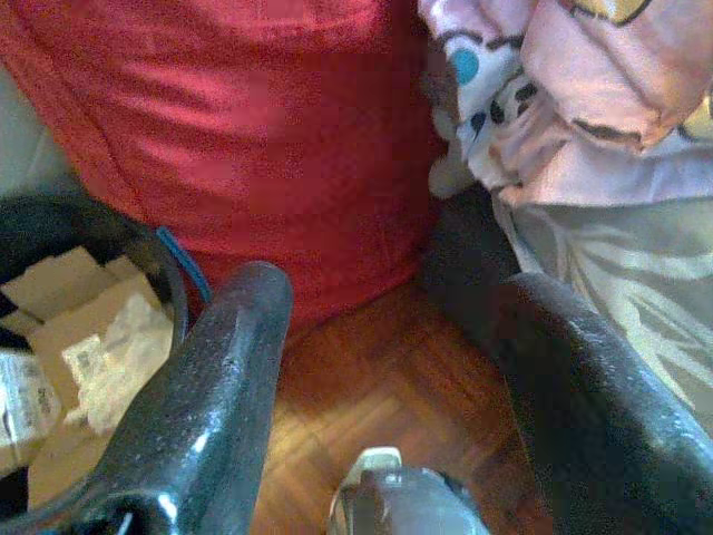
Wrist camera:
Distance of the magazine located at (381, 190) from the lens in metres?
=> I can't spot any magazine.
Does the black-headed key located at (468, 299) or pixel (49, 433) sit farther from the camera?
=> I can't find the black-headed key in this picture.
